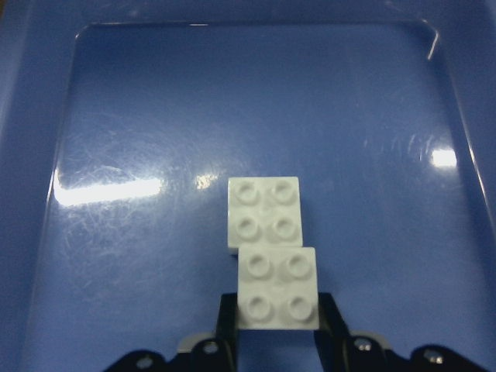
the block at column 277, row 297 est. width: 3.1 centimetres
